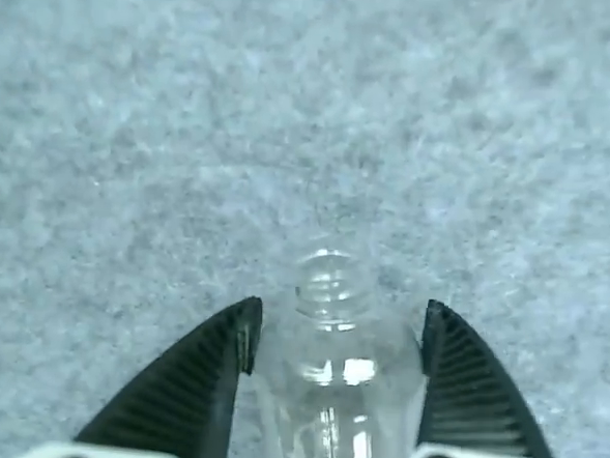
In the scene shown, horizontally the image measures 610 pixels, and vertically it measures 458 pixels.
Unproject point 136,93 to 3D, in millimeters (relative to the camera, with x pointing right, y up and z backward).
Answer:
(-39, 31, -108)

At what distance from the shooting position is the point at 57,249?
128 millimetres

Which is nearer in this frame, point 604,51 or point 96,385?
point 604,51

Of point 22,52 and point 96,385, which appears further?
point 96,385

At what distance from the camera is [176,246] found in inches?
4.93

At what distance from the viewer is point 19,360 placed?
5.76 inches

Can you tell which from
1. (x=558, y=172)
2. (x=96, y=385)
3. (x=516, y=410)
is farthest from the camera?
(x=96, y=385)

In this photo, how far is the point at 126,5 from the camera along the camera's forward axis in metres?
0.100

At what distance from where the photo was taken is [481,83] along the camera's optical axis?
10.3 centimetres

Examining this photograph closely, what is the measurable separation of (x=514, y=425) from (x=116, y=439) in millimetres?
68

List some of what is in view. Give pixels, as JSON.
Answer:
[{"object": "topless clear bottle", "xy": [328, 381]}]

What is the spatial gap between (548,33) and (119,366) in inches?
5.71

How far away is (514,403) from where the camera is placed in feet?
0.286

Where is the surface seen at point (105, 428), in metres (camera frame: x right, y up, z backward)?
(-0.034, -0.034, -0.081)

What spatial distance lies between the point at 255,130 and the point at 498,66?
5.6 centimetres

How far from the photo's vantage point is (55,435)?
16.1cm

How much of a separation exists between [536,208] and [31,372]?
0.156 metres

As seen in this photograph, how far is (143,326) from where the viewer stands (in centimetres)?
13.8
